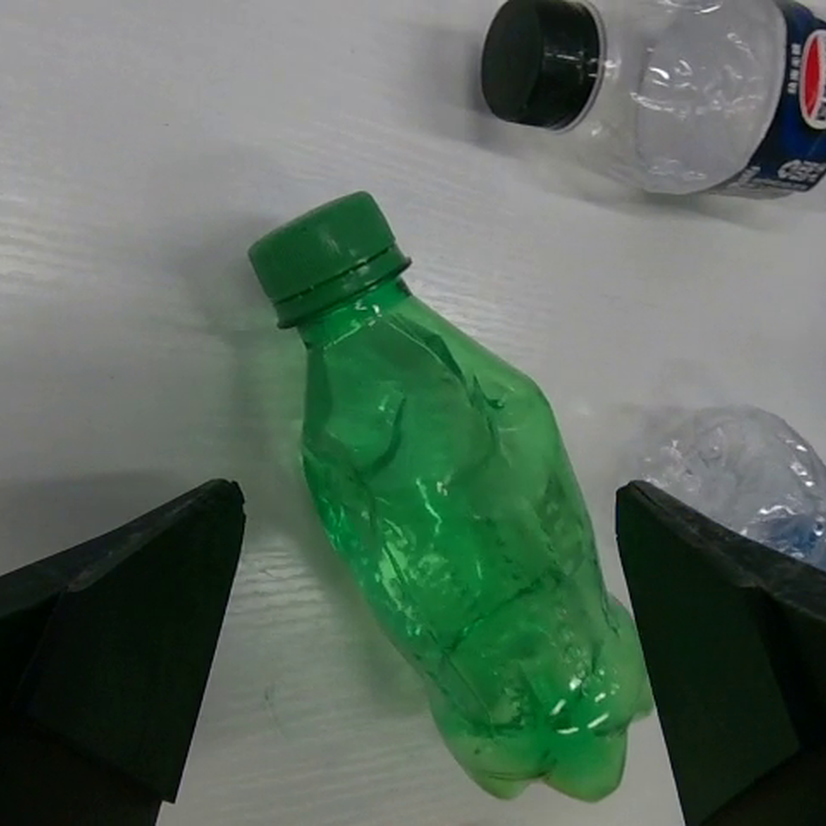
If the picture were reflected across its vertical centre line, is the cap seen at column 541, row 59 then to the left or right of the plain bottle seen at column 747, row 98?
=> Right.
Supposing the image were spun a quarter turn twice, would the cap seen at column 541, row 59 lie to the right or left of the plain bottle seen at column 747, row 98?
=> Right.
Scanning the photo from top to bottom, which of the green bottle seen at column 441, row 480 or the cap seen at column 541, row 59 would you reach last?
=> The green bottle.
